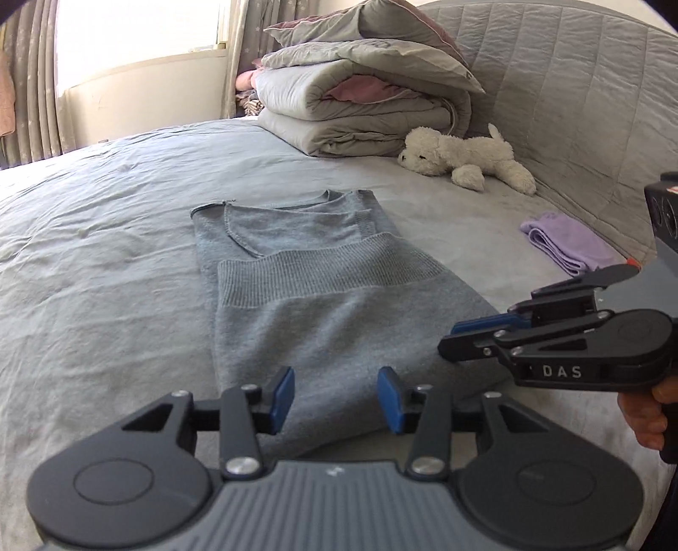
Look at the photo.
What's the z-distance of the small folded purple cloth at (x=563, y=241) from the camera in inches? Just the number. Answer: 16.2
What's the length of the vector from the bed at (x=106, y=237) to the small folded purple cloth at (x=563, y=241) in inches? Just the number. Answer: 27.4
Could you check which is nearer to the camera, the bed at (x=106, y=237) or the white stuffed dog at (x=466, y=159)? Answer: bed
